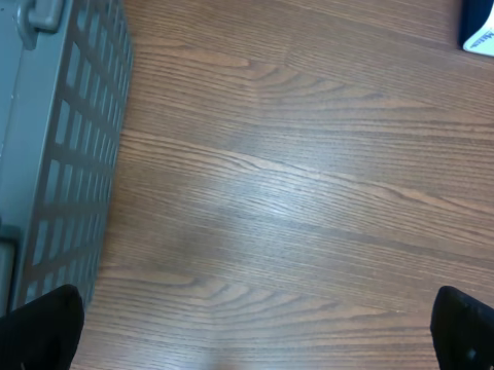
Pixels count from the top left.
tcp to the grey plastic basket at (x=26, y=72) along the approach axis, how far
10.9 cm.
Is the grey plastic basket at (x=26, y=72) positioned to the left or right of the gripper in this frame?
Left.
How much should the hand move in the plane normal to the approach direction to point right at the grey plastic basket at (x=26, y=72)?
11.7 cm left / 5.0 cm up.
